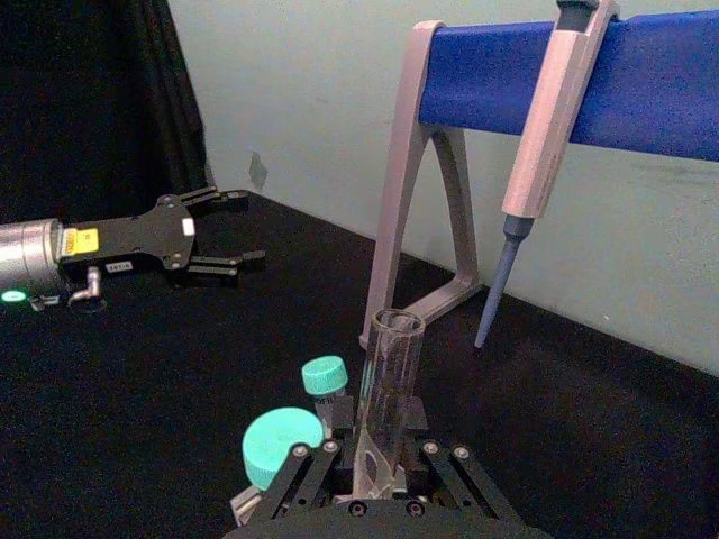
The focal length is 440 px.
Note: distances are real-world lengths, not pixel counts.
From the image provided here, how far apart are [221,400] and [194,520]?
0.105 meters

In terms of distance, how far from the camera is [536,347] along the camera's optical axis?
0.406 meters

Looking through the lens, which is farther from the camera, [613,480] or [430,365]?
[430,365]

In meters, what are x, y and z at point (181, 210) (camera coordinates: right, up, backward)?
(-0.147, 0.050, -0.370)

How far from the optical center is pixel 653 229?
359 mm

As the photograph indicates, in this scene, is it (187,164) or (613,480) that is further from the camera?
(187,164)

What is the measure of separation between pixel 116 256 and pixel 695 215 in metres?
0.441

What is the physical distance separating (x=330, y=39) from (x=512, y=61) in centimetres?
34.2

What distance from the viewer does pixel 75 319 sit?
0.502 m

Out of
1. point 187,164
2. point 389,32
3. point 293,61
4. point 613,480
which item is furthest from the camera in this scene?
point 187,164

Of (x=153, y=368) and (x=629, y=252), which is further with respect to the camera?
(x=153, y=368)

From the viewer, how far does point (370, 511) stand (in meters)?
0.100

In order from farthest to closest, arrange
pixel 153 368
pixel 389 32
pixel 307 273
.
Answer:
1. pixel 307 273
2. pixel 389 32
3. pixel 153 368

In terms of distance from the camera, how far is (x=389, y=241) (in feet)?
1.213

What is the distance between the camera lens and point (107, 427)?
13.93 inches

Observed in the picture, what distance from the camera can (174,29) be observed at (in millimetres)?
832

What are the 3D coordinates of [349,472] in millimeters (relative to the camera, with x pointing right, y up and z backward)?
(-2, -61, -133)

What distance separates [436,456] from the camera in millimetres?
132

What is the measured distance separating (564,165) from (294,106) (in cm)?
41.5

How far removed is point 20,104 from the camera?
0.729m

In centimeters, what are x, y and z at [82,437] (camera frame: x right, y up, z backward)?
(-21.7, -13.2, -34.6)

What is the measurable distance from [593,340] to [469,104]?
0.823ft

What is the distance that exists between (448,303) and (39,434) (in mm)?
380
